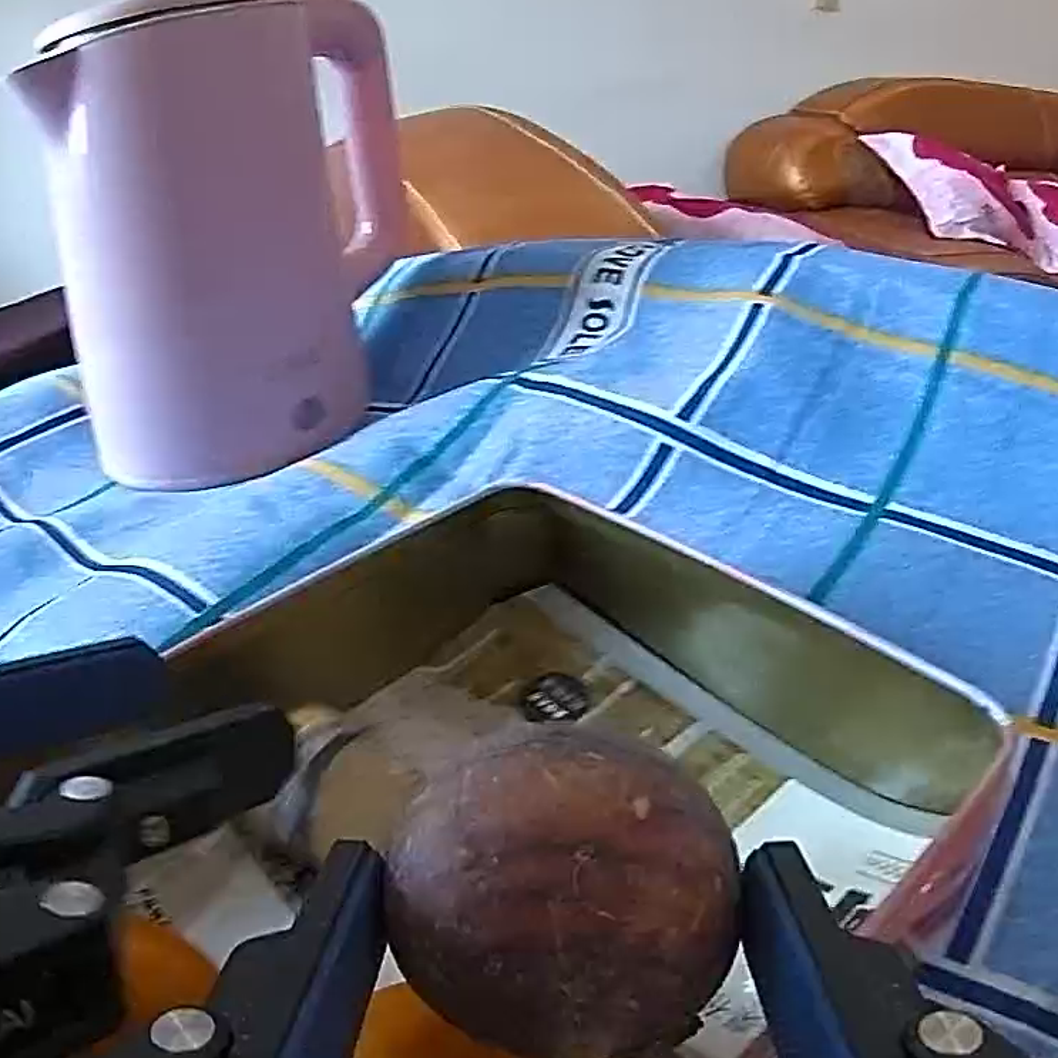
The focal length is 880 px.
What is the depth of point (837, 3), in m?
2.01
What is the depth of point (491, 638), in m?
0.24
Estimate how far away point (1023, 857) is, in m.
0.17
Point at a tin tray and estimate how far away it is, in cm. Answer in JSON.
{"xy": [763, 652], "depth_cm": 19.3}
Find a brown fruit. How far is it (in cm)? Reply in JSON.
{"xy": [564, 894], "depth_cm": 9.9}
